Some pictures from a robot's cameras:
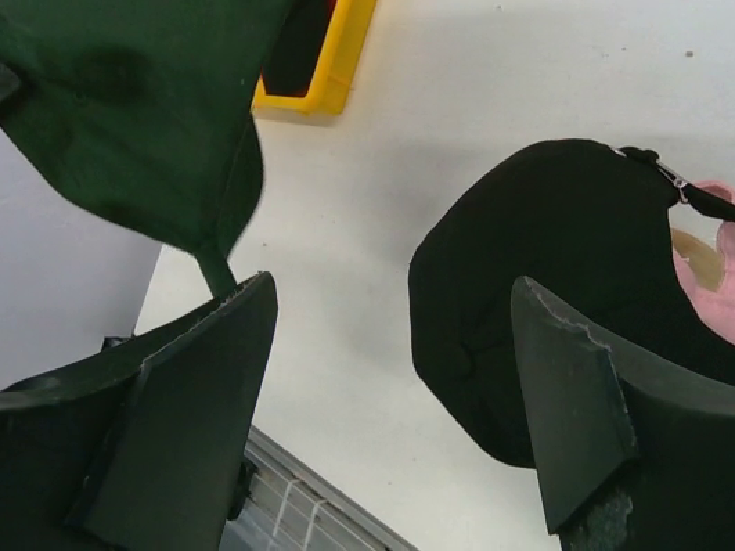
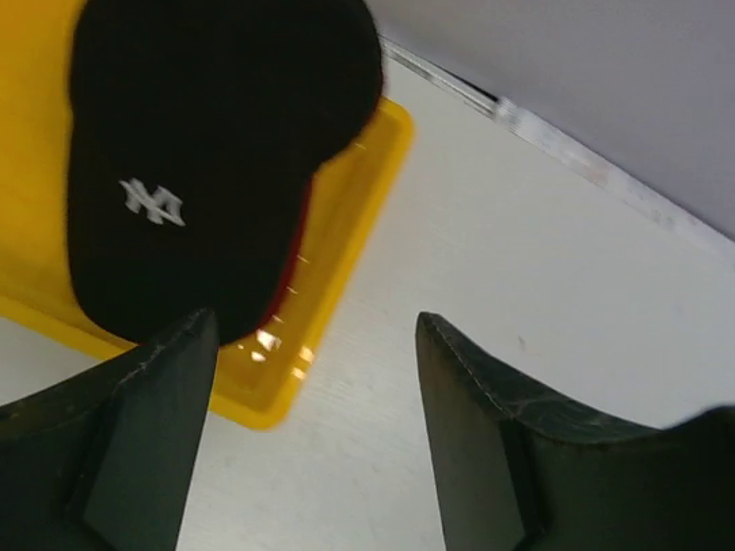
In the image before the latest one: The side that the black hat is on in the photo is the right.
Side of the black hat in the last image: left.
